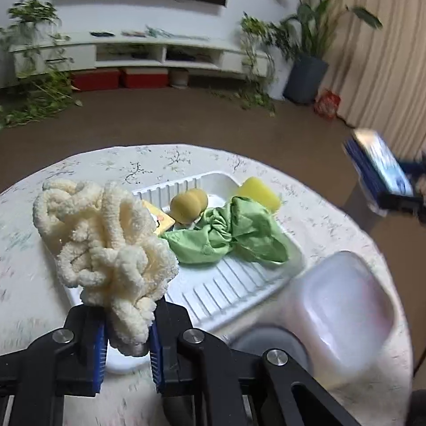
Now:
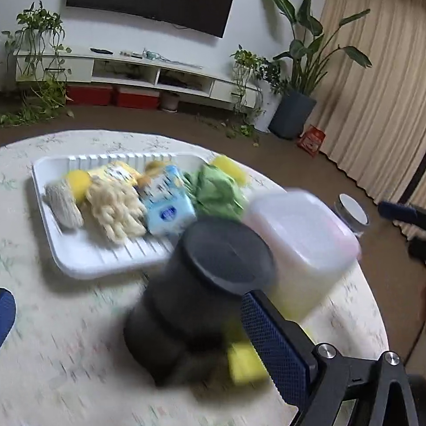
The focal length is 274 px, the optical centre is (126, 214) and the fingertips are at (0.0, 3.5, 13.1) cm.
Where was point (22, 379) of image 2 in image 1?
out of view
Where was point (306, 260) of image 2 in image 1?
[342, 361]
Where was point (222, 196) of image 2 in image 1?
[259, 230]
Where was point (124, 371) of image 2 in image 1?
out of view
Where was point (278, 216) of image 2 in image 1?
[317, 301]
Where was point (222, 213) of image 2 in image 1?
[260, 247]
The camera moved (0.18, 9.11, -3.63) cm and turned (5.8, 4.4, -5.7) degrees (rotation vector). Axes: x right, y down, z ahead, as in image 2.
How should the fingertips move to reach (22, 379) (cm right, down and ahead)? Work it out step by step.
Match in image 1: out of view, so can't triangulate
Depth ≈ 16.7 cm
Right of the camera ≈ -7.8 cm
Down from the camera ≈ 12.4 cm
From the fingertips = (right, down, depth) - fingertips = (-7.8, 12.4, 16.7) - (0.0, 3.5, 13.1) = (-7.8, 8.9, 3.6) cm
Is that point where the fingertips would close? no
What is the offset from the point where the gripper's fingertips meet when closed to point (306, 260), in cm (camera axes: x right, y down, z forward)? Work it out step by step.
Match in image 1: (342, 361)
Lens distortion: too large to triangulate
Depth ≈ 15.0 cm
Right of the camera ≈ 11.9 cm
Down from the camera ≈ 3.1 cm
From the fingertips = (right, down, depth) - fingertips = (11.9, 3.1, 15.0) - (0.0, 3.5, 13.1) = (11.9, -0.4, 1.9) cm
Is that point where the fingertips would close? no
